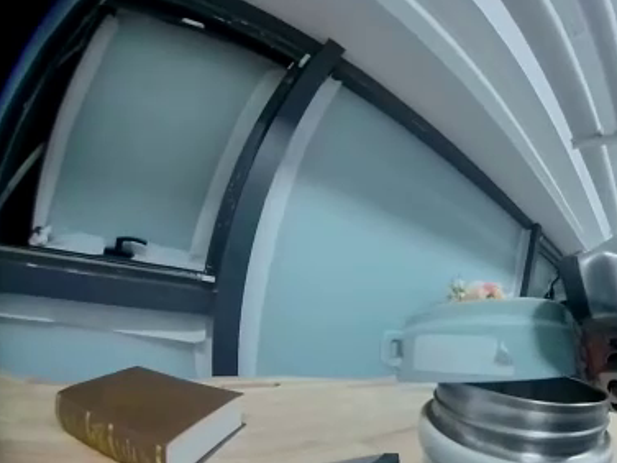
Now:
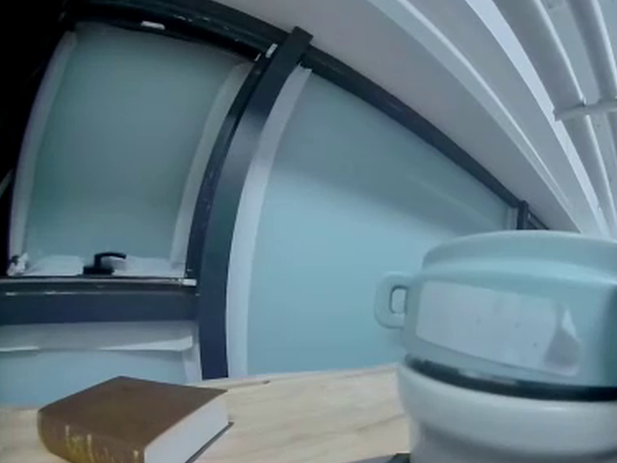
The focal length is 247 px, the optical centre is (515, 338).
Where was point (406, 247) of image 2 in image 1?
[420, 262]
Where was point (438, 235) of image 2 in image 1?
[452, 253]
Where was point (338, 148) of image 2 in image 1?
[363, 162]
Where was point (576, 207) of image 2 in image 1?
[587, 230]
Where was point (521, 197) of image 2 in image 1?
[534, 220]
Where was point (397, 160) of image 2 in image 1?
[419, 177]
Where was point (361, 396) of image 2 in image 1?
[369, 407]
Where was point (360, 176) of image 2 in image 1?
[381, 191]
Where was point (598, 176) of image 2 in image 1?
[611, 204]
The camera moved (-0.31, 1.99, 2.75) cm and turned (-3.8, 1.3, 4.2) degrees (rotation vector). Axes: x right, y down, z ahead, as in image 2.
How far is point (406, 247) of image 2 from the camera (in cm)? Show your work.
Same point in image 1: (420, 262)
Lens distortion: too large to triangulate
Depth ≈ 105.7 cm
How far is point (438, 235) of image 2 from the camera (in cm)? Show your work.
Same point in image 1: (452, 253)
Lens distortion: too large to triangulate
Depth ≈ 122.6 cm
